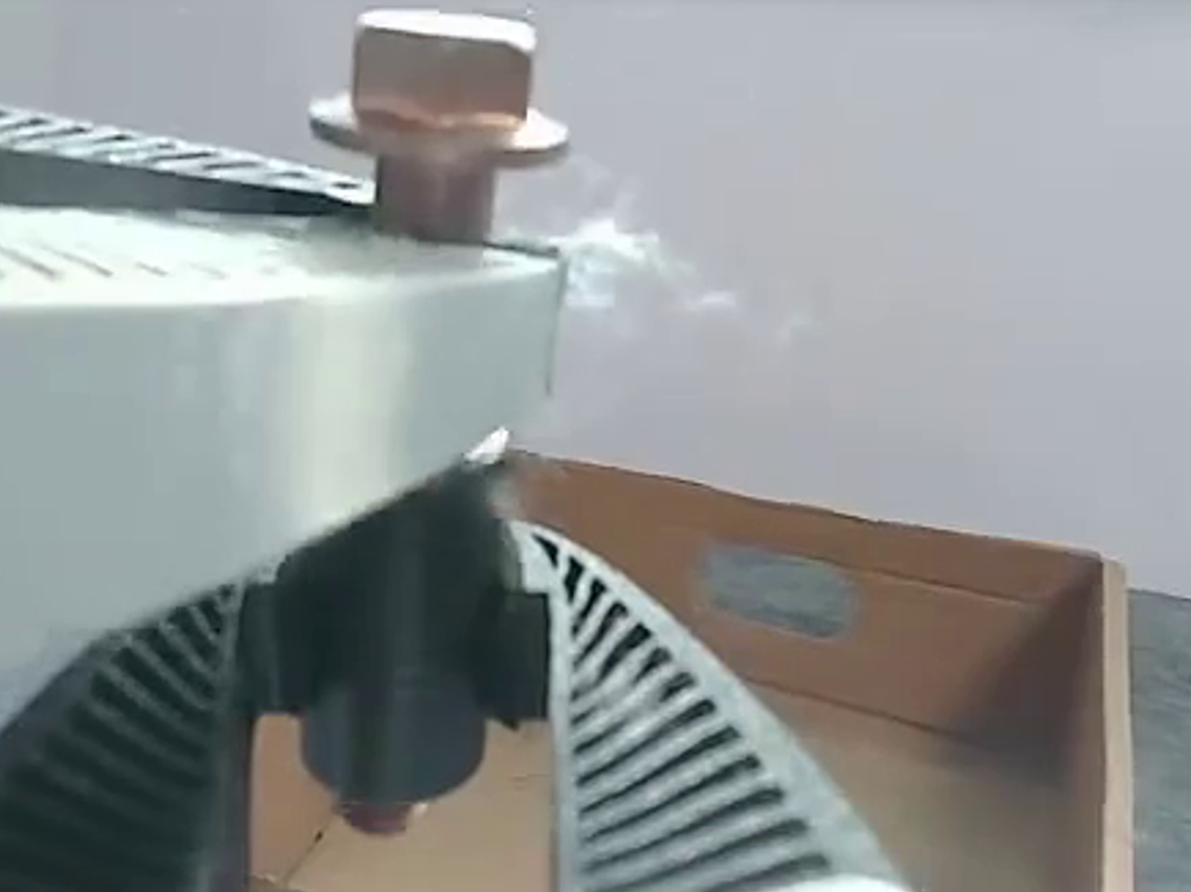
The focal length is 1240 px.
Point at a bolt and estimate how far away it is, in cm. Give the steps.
Pixel: (437, 108)
Edges: (439, 15), (439, 240)
Size in pixels = 240 − 15 = 225 px
Real size ≈ 1.7 cm
Depth = focal length × real size / size in pixels = 1240 × 1.7 / 225 = 9.4 cm
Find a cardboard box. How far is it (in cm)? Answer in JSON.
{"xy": [970, 703], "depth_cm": 36.7}
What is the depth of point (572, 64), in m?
0.494
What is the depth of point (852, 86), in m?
0.447
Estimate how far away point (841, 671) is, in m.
0.383
